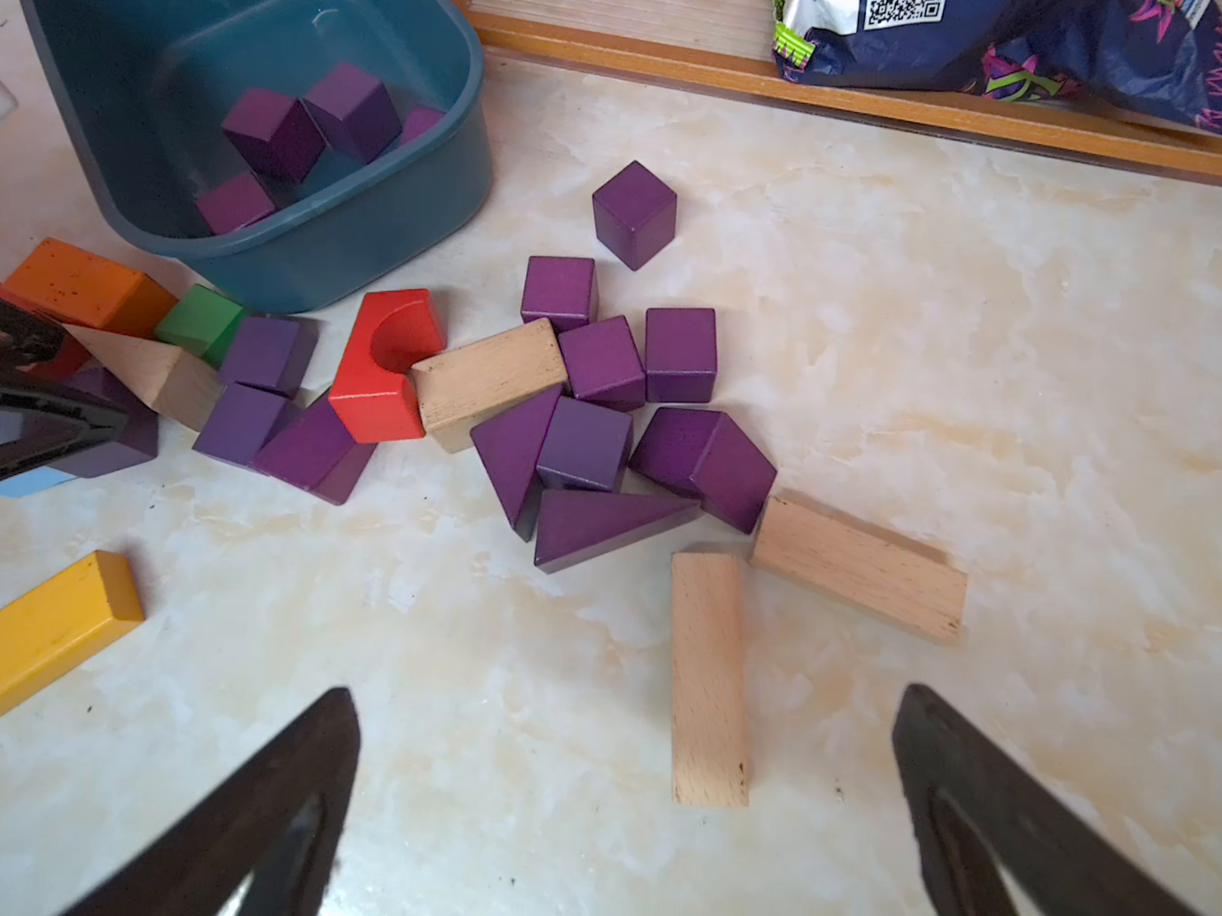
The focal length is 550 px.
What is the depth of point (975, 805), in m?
0.08
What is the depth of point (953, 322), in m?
0.26
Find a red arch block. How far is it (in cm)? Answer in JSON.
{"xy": [399, 334], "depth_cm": 24.3}
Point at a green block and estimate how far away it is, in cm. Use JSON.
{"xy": [207, 317], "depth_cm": 25.6}
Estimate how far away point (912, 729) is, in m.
0.09
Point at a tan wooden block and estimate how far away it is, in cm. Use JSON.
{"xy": [817, 547], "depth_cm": 20.9}
